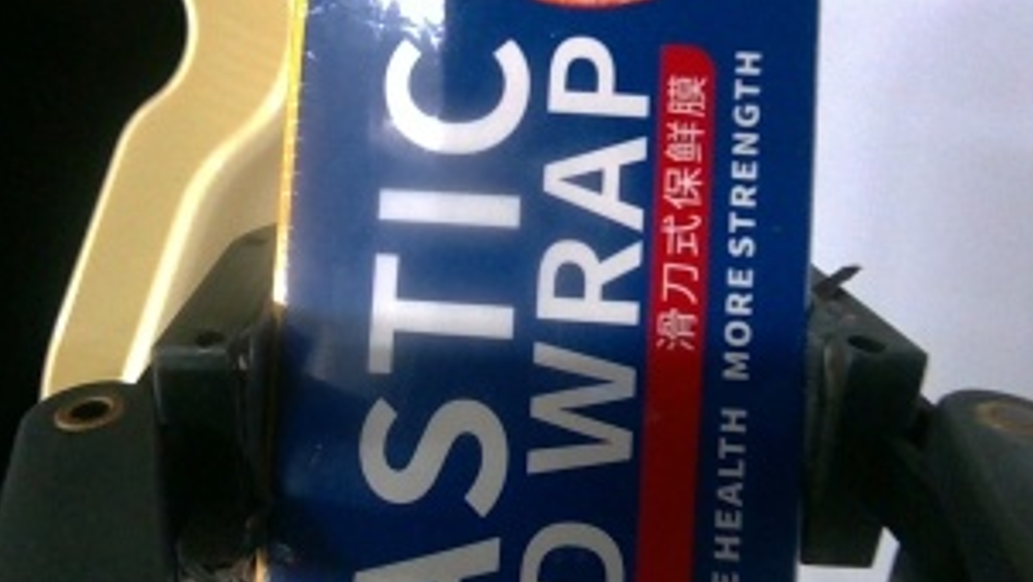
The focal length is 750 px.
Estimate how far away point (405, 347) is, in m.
0.08
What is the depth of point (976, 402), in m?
0.07
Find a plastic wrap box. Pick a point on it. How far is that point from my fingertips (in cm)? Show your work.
Where the fingertips would meet: pixel (485, 285), depth ≈ 11.2 cm
Plastic wrap box: pixel (559, 258), depth ≈ 7.8 cm
Forward = object depth - fingertip depth = 7.8 - 11.2 = -3.4 cm
Right of the fingertips ≈ 0.5 cm
Down from the fingertips ≈ -0.5 cm
Total distance = √(forward² + right² + down²) = √((-3.4)² + 0.5² + (-0.5)²) = 3.5 cm
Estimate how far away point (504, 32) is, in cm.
8.0
